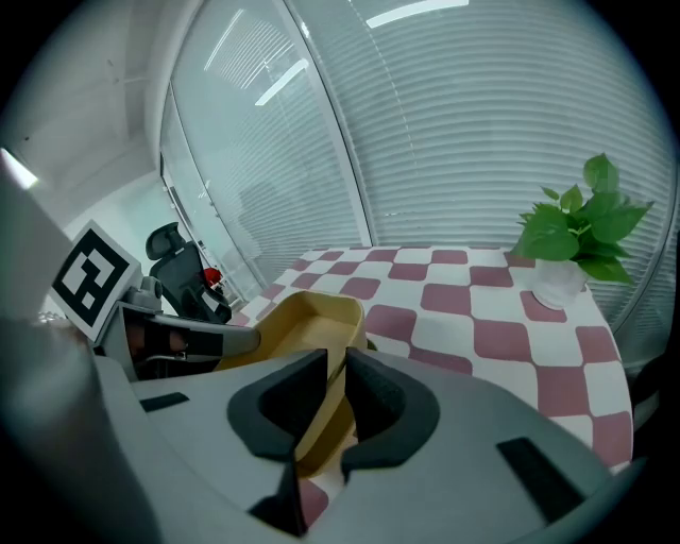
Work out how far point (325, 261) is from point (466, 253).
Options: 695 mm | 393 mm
393 mm
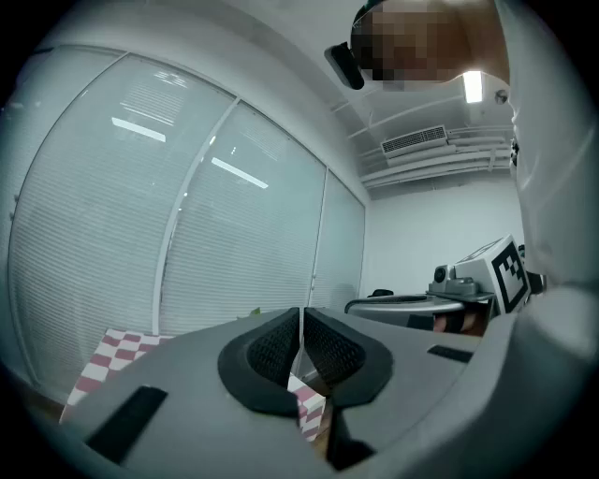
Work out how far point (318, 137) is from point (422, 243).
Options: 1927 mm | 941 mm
1927 mm
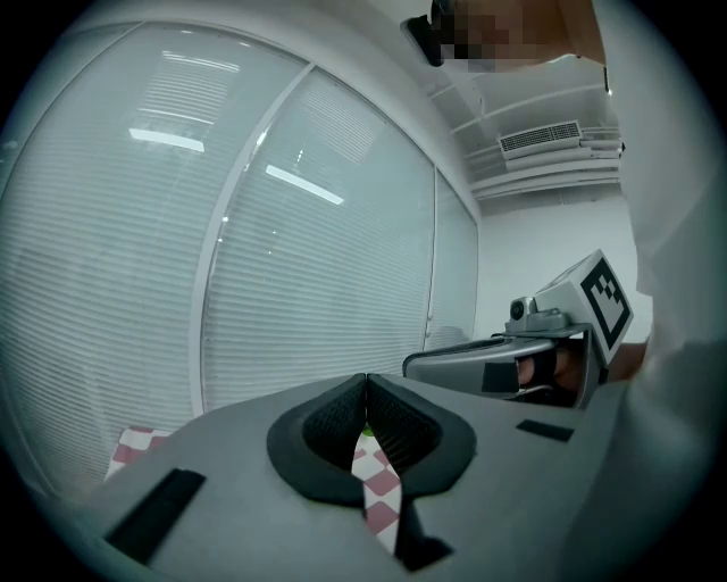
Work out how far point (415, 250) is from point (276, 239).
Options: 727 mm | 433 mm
727 mm
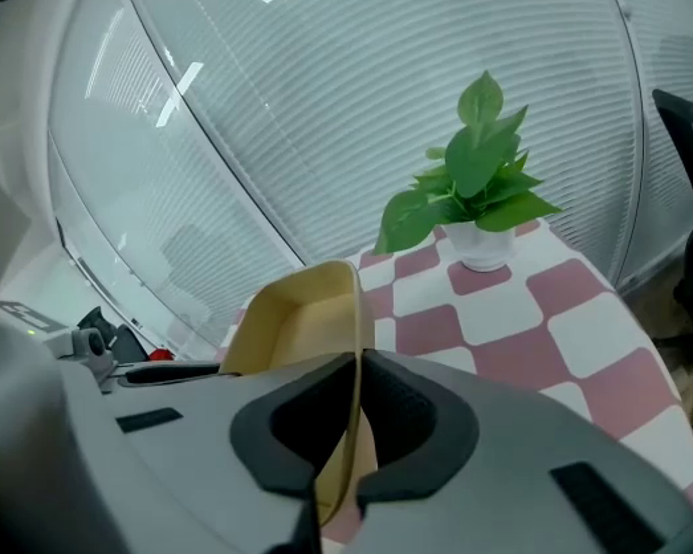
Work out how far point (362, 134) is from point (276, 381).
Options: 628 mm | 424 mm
424 mm
